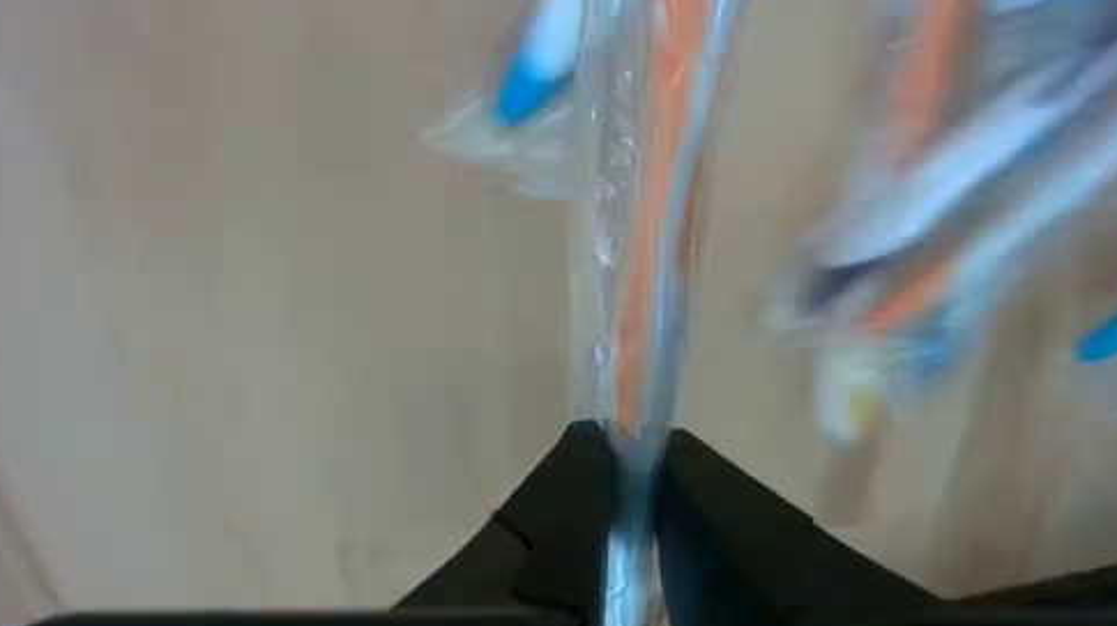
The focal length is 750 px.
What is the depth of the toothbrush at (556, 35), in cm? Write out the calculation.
Actual span ≈ 1.0 cm
Edge pixels: (527, 22), (578, 45)
Span in the image = √((578 − 527)² + (45 − 22)²) = 56 px
Depth = focal length × actual span ÷ span in the image = 750 × 1.0 ÷ 56 = 13.4 cm
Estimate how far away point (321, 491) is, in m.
0.178
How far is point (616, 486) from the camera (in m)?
0.102
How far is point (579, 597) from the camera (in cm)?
6.1
